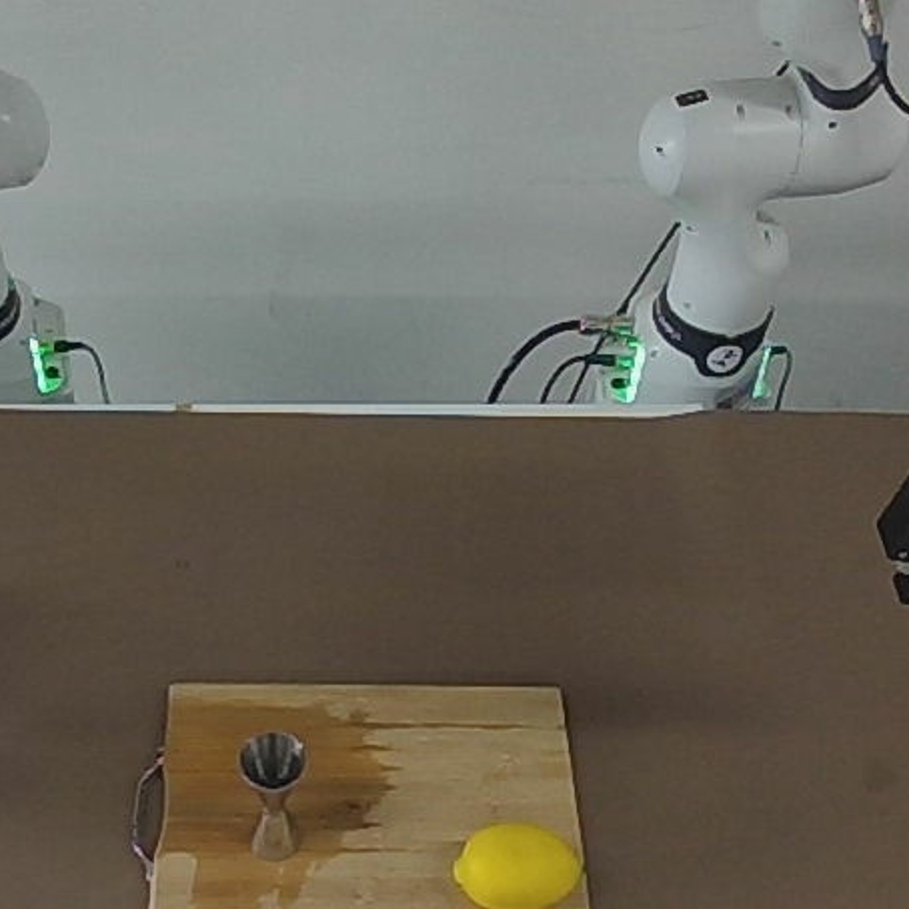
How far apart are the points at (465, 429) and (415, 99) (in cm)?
65.8
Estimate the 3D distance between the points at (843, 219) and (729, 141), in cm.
83.7
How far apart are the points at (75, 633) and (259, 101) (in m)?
0.92
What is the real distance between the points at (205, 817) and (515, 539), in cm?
40.9
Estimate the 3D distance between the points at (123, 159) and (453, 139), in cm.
46.0
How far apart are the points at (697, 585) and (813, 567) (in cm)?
11.2
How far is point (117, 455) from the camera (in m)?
1.21
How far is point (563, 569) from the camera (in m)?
1.13
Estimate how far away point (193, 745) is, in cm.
99.2
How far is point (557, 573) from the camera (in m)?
1.13
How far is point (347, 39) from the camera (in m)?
1.59
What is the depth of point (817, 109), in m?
1.10
